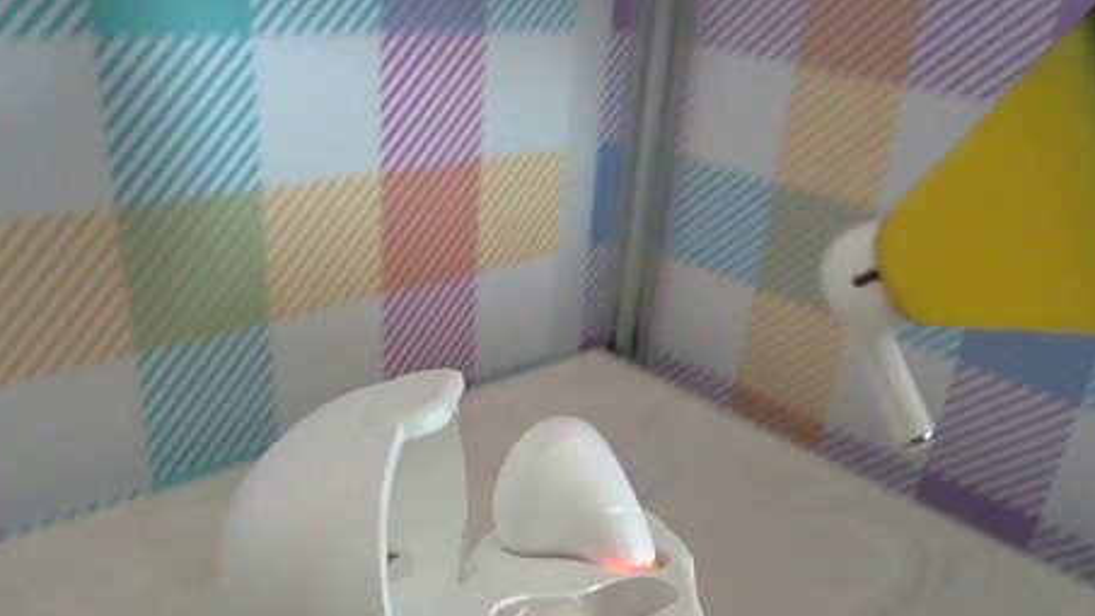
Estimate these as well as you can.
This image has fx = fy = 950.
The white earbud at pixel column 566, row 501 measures 0.013 m across.
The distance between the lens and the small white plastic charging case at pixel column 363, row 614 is 0.059 m.
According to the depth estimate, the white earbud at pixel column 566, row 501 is 0.084 m from the camera.
